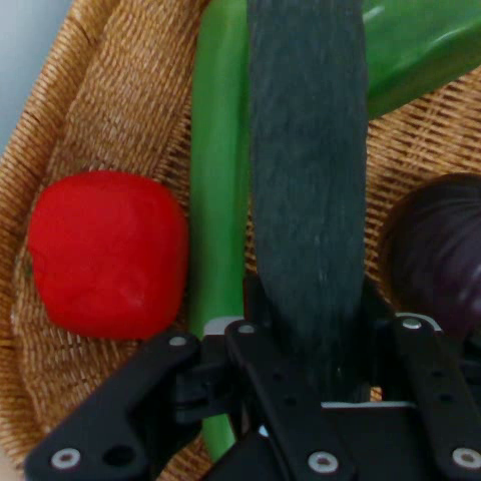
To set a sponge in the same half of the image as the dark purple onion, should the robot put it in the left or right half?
right

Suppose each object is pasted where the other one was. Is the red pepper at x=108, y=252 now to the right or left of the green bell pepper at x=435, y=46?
right

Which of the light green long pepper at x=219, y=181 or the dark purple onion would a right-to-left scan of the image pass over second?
the light green long pepper

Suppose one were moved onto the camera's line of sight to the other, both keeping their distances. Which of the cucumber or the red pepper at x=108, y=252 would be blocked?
the red pepper

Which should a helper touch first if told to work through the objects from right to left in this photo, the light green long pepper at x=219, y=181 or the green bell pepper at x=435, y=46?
the green bell pepper

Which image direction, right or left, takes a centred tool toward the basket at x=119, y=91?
left

